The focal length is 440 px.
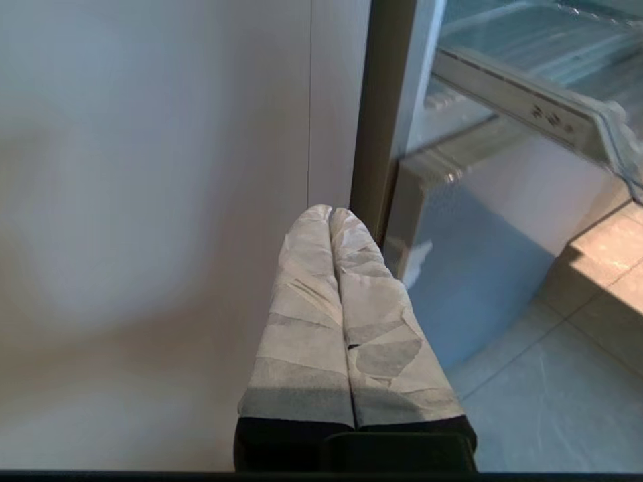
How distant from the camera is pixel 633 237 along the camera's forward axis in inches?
63.07

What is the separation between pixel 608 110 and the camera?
1.360 ft

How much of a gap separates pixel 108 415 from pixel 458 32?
2.141ft

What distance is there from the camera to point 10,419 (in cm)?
45.5

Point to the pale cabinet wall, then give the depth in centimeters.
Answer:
[61,201], 33.5 centimeters

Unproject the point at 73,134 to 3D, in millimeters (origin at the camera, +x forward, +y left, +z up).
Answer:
(307, 181, 78)

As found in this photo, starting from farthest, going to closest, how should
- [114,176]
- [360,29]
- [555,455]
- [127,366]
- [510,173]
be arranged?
[555,455]
[510,173]
[127,366]
[360,29]
[114,176]

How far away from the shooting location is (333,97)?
45.1 centimetres

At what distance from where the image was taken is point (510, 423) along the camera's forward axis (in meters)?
1.138

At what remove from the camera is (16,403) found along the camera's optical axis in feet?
1.460

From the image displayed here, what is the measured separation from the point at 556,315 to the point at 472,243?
0.836m

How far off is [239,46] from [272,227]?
0.733ft

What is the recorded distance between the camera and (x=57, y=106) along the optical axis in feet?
0.949

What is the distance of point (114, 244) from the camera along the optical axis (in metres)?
0.393

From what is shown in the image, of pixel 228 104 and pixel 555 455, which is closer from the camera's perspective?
pixel 228 104

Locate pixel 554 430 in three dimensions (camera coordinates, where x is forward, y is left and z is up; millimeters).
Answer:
(1135, -571, -470)

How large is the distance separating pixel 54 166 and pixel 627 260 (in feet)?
5.621

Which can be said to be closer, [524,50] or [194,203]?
[194,203]
